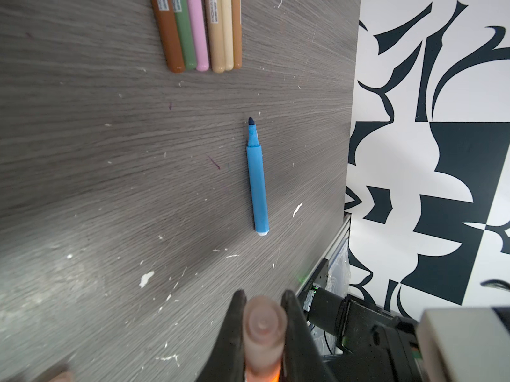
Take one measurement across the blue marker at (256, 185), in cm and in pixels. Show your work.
True size ≈ 12.2 cm
Opposite edges: (250, 117), (262, 235)
Size in the image = √((262 − 250)² + (235 − 117)²) = 119 px
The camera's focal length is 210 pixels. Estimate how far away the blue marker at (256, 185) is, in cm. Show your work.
Distance = focal length × true size / size in the image = 210 × 12.2 / 119 = 21.5 cm
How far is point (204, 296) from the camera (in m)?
0.199
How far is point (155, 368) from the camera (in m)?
0.167
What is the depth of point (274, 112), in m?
0.251
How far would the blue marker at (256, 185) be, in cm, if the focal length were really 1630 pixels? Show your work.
Distance = focal length × true size / size in the image = 1630 × 12.2 / 119 = 167.1 cm
